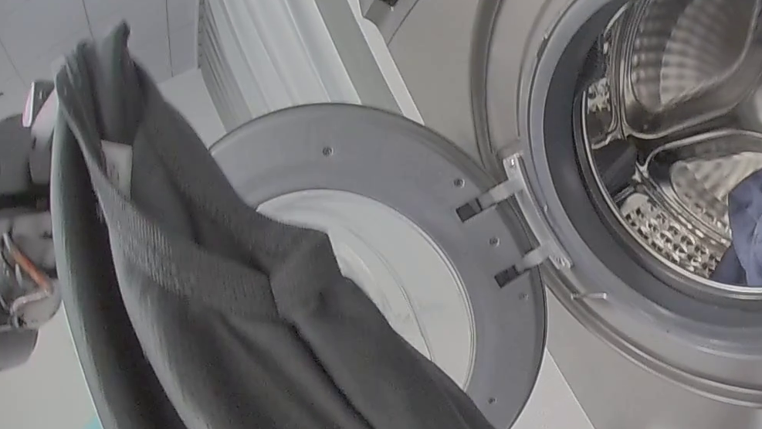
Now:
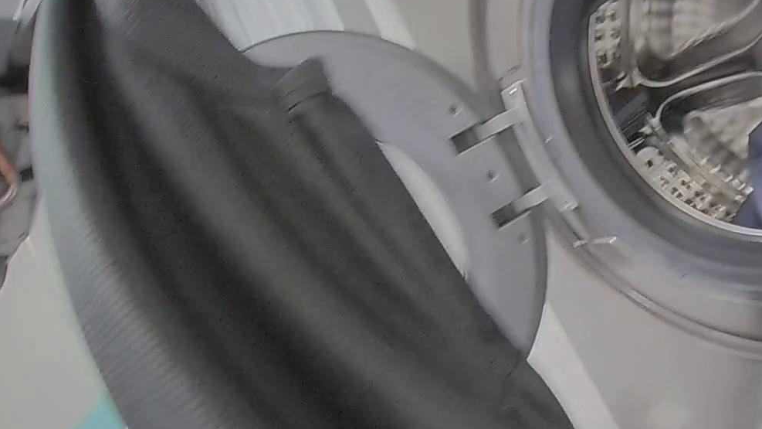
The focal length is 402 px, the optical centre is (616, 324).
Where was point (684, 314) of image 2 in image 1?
[671, 363]
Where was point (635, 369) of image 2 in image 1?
[628, 408]
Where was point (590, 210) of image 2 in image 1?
[583, 269]
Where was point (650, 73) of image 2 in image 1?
[639, 125]
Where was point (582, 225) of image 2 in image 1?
[577, 281]
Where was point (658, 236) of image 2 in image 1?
[646, 295]
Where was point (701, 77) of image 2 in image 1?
[686, 132]
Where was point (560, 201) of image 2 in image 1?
[556, 260]
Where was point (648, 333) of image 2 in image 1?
[639, 378]
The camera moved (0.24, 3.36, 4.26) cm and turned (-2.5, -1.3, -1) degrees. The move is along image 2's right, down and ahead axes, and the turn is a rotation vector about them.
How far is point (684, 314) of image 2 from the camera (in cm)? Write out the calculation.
Same point in image 1: (671, 363)
Lens distortion: small
Without the rotation = (671, 363) rotated by (2.5, 1.3, 1) degrees = (680, 346)
Shift in y = 346 - 314 = 32 px
Pixels from centre = 346 - 324 = 22 px
Depth = (focal length * move down - pixels from centre * move ahead) / shift = (402 * 3.36 - 22 * 4.26) / 32 = (1350.72 - 93.72) / 32 = 1257 / 32 = 39.3 cm
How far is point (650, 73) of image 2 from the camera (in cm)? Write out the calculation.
Same point in image 1: (639, 125)
Lens distortion: too large to triangulate
Depth: about 54.1 cm
